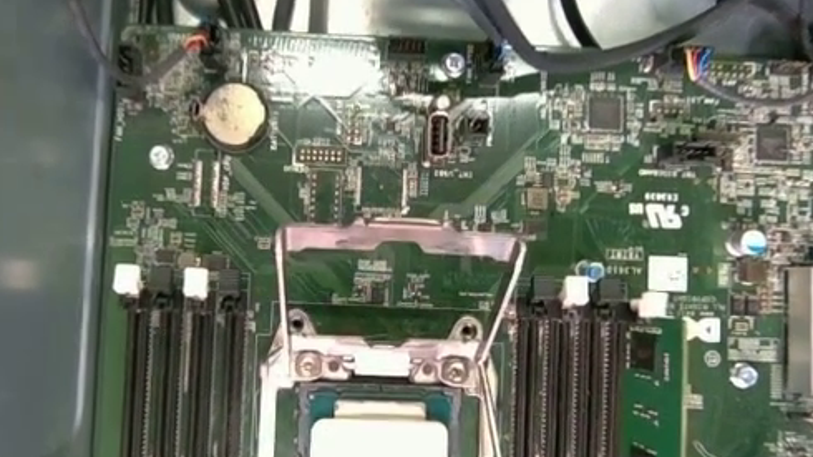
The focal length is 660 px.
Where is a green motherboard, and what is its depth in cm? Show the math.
Position in the image: (588, 238)
Endpoints: (101, 328), (785, 340)
Span in pixels = √((785 - 101)² + (340 - 328)²) = 684 px
Physical span ≈ 22.4 cm
Depth = focal length × physical span / span in pixels = 660 × 22.4 / 684 = 21.6 cm
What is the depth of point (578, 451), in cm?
21.0
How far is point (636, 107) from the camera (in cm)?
22.1
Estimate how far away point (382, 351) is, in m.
0.207
